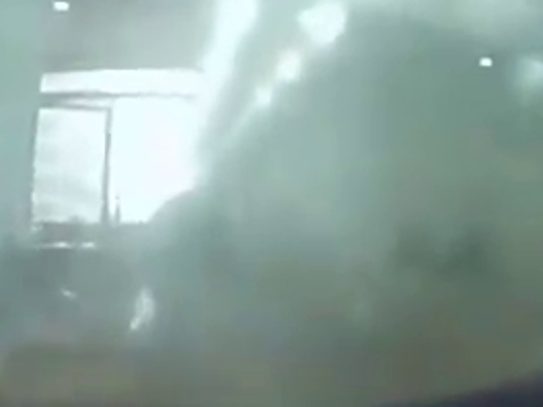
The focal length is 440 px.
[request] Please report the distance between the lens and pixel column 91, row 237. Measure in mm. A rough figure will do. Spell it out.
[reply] three hundred ninety-six millimetres
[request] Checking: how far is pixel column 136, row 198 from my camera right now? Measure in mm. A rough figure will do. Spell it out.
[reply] four hundred eight millimetres
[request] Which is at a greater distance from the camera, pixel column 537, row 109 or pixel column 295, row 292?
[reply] pixel column 537, row 109
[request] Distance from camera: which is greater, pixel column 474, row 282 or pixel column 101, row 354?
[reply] pixel column 474, row 282
